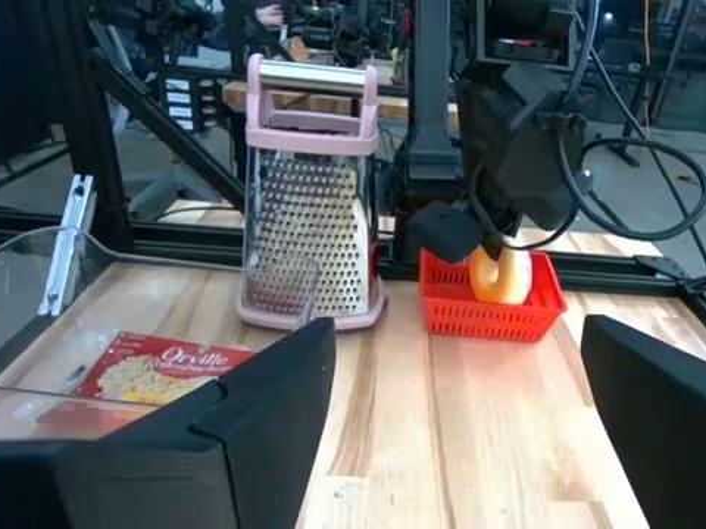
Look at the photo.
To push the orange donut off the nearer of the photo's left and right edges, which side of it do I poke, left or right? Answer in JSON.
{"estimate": "left"}
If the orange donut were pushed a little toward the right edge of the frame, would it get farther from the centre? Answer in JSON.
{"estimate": "yes"}
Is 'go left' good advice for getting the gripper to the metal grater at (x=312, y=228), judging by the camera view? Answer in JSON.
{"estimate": "yes"}
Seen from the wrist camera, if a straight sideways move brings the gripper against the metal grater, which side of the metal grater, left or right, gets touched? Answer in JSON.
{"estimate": "right"}
